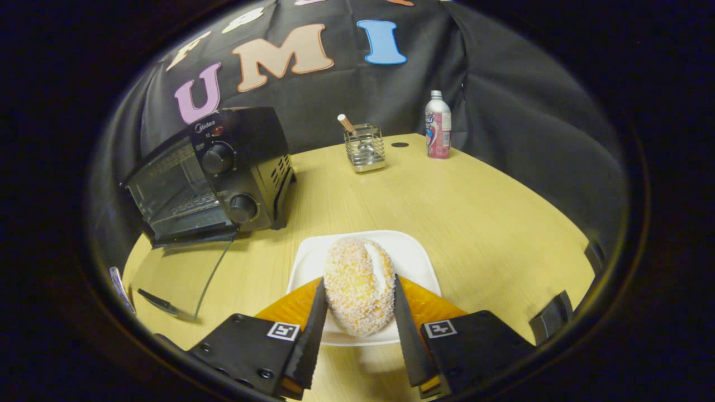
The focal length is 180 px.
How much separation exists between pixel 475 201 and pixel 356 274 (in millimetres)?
247

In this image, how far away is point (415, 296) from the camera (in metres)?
0.104

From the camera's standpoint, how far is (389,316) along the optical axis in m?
0.109

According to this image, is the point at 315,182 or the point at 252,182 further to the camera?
the point at 315,182

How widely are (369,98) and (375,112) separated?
6.8 cm

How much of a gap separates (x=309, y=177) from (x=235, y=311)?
35.7 cm

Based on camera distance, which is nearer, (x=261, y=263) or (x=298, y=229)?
(x=261, y=263)

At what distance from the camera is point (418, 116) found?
624mm

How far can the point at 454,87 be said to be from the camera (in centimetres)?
55.3

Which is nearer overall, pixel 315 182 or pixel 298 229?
pixel 298 229

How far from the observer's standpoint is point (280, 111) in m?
0.530

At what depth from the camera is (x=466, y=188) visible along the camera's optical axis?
299mm

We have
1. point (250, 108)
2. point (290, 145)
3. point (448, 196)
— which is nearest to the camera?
point (250, 108)

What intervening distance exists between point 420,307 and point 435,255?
111mm

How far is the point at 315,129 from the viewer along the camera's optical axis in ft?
1.999

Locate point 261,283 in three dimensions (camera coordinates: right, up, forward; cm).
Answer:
(-11.9, -10.2, 17.5)

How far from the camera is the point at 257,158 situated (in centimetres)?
20.5

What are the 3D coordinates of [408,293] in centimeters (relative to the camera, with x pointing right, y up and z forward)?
(3.2, -6.7, 10.9)

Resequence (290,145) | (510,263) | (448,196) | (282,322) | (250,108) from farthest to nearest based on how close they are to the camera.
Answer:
(290,145), (448,196), (250,108), (510,263), (282,322)

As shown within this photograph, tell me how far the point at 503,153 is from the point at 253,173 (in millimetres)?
839

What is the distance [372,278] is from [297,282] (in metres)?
0.094

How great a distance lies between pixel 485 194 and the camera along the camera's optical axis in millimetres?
275

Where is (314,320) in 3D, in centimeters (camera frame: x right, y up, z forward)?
(-2.6, -7.0, 7.8)
